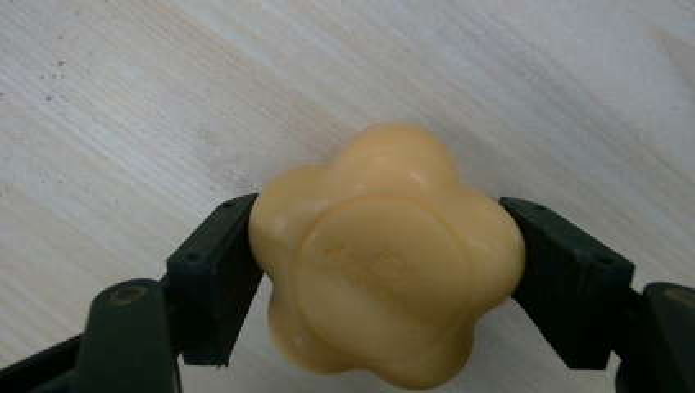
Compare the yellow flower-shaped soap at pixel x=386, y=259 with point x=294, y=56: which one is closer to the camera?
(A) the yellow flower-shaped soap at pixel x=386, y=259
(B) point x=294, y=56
(A) the yellow flower-shaped soap at pixel x=386, y=259
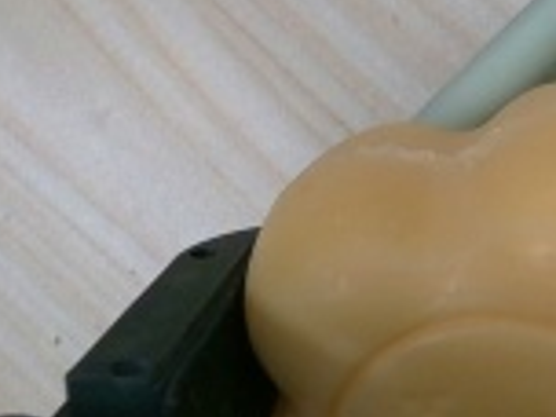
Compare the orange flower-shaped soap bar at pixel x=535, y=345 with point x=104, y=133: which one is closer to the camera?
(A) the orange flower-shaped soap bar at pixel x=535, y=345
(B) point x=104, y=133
(A) the orange flower-shaped soap bar at pixel x=535, y=345
